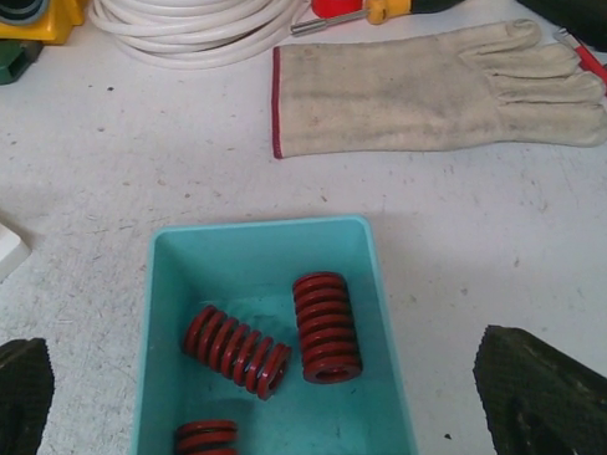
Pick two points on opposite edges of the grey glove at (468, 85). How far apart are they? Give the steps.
Physical size ~ 24.4 cm
Edges: (274, 93), (601, 81)
Size in pixels = sqrt((601 - 274)**2 + (93 - 81)**2) = 327 px
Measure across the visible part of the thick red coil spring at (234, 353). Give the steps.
Physical size ~ 2.7 cm
Edges: (224, 374), (249, 327)
Size in pixels = sqrt((249 - 224)**2 + (374 - 327)**2) = 53 px
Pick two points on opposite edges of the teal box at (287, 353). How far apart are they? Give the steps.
Physical size ~ 10.6 cm
Edges: (141, 353), (396, 353)
Size in pixels = 396 - 141 = 255 px
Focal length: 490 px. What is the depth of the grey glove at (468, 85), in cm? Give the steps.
Depth = focal length * physical size / size in pixels = 490 * 24.4 / 327 = 36.6 cm
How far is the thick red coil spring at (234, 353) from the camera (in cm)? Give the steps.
Depth = focal length * physical size / size in pixels = 490 * 2.7 / 53 = 25.0 cm
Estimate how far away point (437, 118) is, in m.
0.342
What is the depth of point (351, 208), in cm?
32.6
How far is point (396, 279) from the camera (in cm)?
29.1
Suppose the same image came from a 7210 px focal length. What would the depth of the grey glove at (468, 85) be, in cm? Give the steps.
Depth = focal length * physical size / size in pixels = 7210 * 24.4 / 327 = 538.0 cm
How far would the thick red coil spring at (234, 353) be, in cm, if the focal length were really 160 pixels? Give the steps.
Depth = focal length * physical size / size in pixels = 160 * 2.7 / 53 = 8.2 cm
